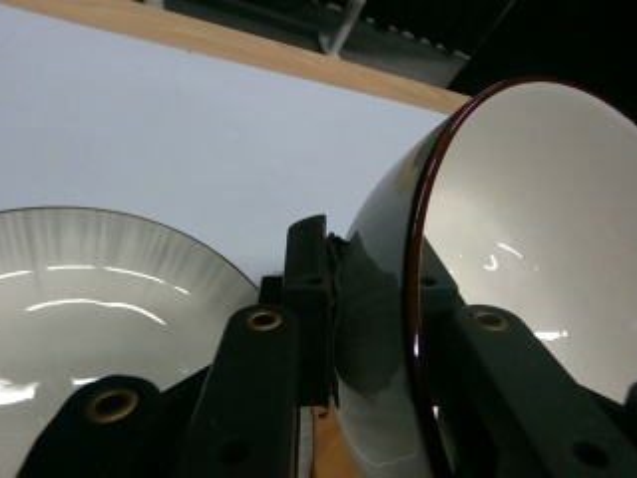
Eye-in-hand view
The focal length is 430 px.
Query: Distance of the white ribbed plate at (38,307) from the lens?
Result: The depth of the white ribbed plate at (38,307) is 0.185 meters.
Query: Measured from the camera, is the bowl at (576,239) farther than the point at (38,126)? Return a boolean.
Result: false
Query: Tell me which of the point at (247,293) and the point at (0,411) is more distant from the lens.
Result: In this photo, of the point at (247,293) and the point at (0,411), the more distant one is the point at (247,293).
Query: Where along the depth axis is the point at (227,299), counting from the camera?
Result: From the lens, the point at (227,299) is about 0.212 meters away.
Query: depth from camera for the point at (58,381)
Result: The camera sees the point at (58,381) at a depth of 0.175 meters.
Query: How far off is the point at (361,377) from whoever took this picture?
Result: From the viewpoint of this photo, the point at (361,377) is 0.083 meters away.
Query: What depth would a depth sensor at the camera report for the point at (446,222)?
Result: The camera sees the point at (446,222) at a depth of 0.167 meters.
